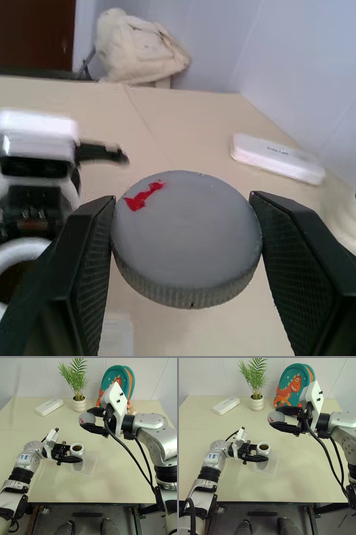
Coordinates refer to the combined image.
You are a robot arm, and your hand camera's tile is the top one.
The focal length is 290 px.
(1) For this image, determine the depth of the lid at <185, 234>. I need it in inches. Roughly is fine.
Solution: 4in
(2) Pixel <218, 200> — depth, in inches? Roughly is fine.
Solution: 4in
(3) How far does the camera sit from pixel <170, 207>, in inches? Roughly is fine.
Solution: 4in
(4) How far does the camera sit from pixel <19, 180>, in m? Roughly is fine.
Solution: 0.20m
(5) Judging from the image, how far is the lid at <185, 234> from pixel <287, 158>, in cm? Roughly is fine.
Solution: 61cm
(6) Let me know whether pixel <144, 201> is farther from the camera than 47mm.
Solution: yep
